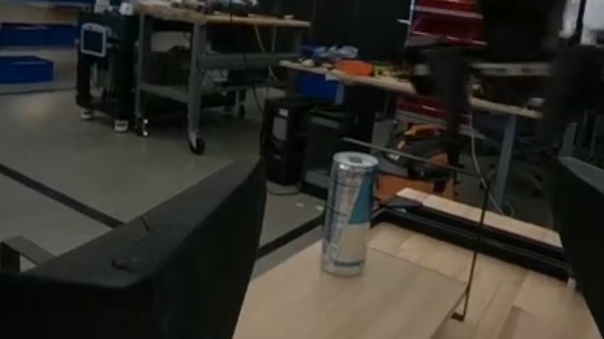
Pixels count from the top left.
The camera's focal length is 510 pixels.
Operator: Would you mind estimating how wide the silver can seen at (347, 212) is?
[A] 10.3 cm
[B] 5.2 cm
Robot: B
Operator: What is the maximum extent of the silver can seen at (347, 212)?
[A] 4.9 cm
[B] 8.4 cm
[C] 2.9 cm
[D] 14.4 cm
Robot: D
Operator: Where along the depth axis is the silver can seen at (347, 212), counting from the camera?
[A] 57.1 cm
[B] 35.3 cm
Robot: A
